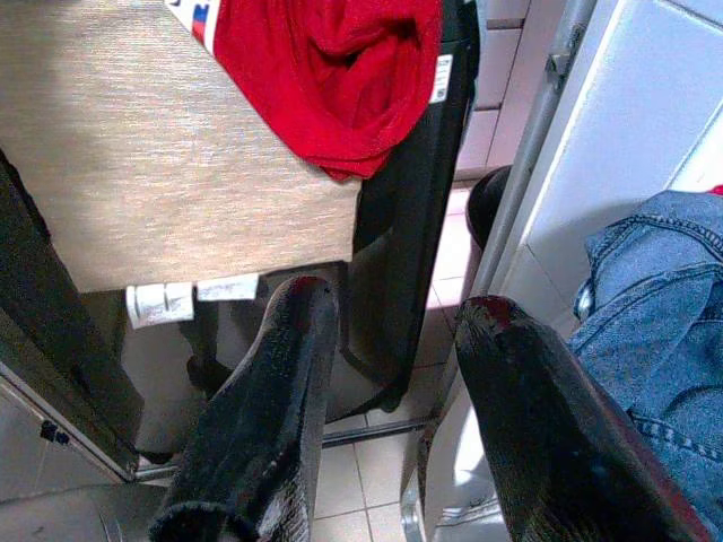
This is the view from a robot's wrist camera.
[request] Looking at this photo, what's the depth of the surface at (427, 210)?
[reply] About 522 mm
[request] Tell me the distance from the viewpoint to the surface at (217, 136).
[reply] About 406 mm
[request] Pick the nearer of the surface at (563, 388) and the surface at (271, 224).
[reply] The surface at (563, 388)
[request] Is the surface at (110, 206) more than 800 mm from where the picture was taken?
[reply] No
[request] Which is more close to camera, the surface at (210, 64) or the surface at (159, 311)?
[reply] The surface at (210, 64)
